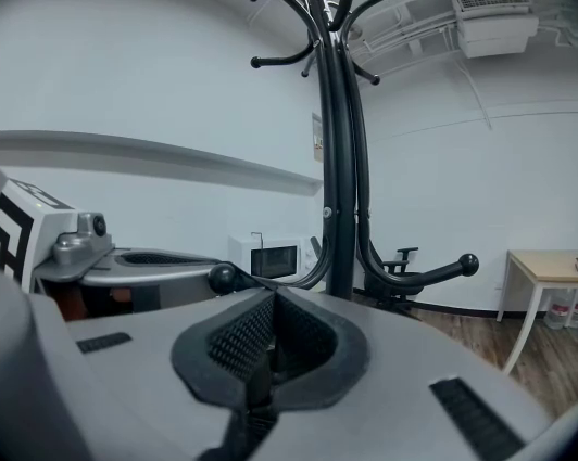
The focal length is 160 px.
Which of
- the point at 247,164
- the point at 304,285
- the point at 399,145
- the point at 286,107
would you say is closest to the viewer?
the point at 304,285

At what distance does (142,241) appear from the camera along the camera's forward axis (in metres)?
0.73

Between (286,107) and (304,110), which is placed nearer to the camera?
(286,107)

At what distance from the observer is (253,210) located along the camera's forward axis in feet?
4.07

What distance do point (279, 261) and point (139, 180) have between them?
0.90m

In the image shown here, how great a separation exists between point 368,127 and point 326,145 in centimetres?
241.1

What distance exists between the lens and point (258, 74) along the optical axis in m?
0.99

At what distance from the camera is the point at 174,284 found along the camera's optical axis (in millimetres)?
87

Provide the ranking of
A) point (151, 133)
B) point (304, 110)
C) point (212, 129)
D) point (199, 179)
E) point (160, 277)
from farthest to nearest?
point (304, 110), point (199, 179), point (212, 129), point (151, 133), point (160, 277)

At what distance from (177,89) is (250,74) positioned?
63.7 centimetres

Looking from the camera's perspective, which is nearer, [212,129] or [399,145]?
[212,129]

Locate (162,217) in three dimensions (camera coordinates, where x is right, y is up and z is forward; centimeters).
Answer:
(-72.7, 5.8, 79.7)

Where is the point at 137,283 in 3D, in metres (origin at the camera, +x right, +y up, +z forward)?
(-0.085, -0.033, 0.072)

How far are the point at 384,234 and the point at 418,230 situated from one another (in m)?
0.41

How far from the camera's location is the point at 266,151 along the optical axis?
3.694 feet

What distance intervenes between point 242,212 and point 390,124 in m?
2.11

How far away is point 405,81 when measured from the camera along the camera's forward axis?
1.37 metres

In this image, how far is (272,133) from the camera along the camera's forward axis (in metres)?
1.15

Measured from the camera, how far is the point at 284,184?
4.769 ft

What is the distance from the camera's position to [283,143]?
123.3 cm

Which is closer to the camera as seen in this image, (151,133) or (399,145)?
(151,133)

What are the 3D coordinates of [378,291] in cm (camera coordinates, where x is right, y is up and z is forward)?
(86.8, -60.5, 148.2)

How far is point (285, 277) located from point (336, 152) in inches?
30.68
